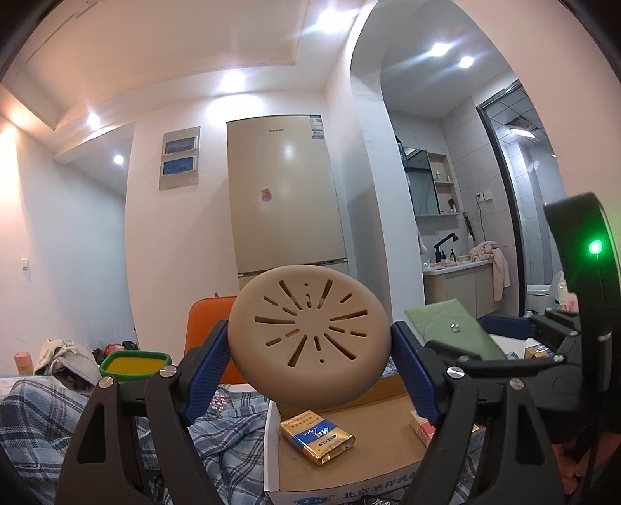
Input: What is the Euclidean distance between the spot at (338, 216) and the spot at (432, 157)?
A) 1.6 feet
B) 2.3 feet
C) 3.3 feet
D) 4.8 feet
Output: D)
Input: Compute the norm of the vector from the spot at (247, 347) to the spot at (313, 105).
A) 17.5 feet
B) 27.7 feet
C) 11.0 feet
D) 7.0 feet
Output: D)
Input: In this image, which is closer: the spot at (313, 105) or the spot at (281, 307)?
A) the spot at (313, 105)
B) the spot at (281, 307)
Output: B)
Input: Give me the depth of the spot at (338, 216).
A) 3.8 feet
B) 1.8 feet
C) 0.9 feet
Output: A)
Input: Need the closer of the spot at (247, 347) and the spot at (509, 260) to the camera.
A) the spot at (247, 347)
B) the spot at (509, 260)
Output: A)
